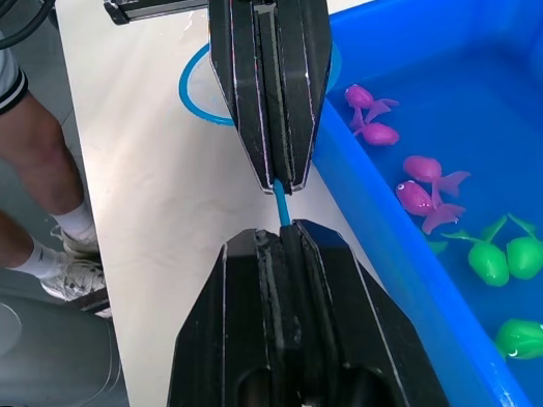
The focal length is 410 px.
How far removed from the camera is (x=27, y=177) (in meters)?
0.874

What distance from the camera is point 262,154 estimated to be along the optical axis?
0.348ft

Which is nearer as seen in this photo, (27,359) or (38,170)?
(27,359)

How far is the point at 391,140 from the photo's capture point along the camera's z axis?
266mm

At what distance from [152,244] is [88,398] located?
21.4 centimetres

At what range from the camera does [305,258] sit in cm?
7.6

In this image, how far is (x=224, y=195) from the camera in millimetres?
289

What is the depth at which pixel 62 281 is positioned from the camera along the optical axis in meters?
1.097

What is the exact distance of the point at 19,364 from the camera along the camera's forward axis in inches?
12.45

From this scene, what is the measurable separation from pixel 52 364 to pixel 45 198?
0.703 meters

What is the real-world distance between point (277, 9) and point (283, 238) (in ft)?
0.235

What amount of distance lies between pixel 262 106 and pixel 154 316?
0.178 meters

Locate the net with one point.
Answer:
(280, 202)

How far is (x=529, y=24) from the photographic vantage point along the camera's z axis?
290mm

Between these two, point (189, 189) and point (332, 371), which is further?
point (189, 189)

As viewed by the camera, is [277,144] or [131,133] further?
[131,133]

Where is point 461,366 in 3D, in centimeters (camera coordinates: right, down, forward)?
(7.2, 6.2, 15.6)

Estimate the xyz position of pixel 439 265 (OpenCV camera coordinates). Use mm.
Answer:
(66, 25, 163)

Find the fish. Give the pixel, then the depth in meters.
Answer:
(503,261), 0.212 meters
